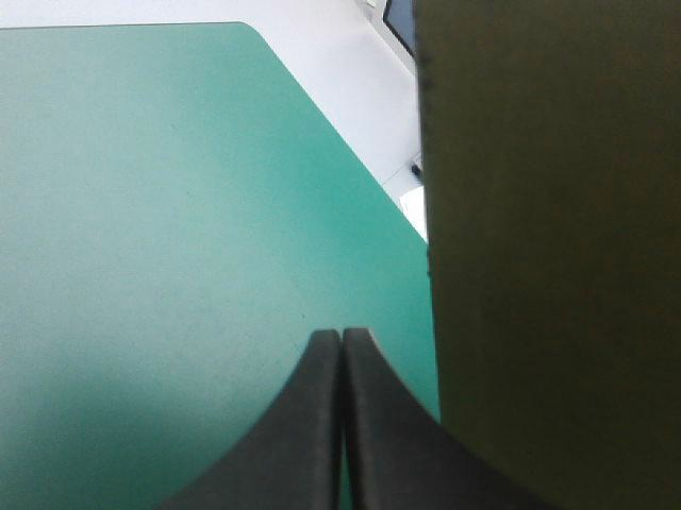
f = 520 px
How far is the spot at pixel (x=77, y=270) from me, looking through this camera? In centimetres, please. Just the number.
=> 40.9
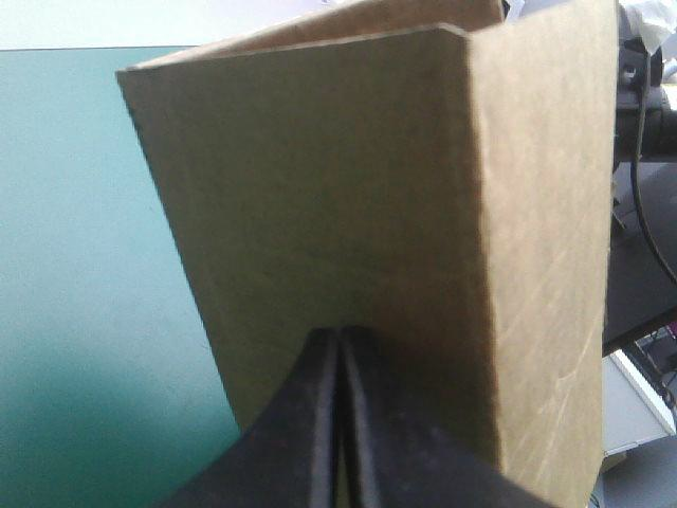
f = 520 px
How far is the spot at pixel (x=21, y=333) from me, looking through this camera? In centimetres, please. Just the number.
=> 39.9
